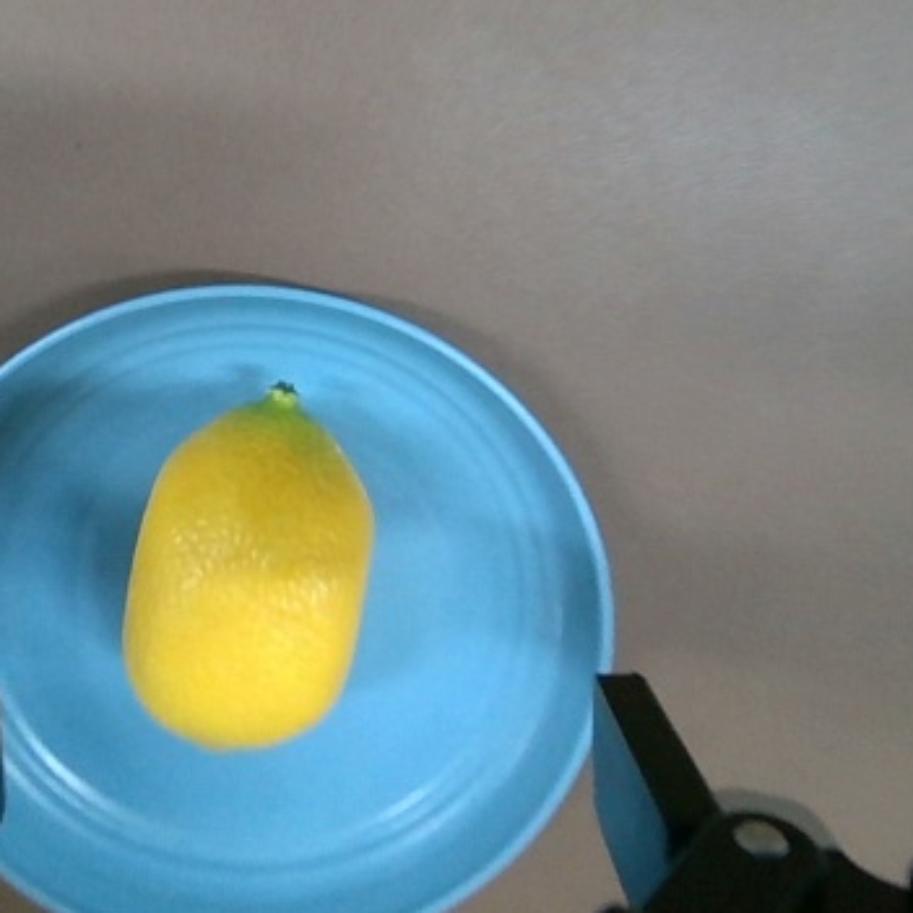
How wide do my fingers need to spread to hold the lemon @ (251, 568)? Tell me briefly. 0.054m
Please estimate the real-world length of the lemon @ (251, 568), taking its longest visible dimension. Tell me briefly. 0.088m or so.
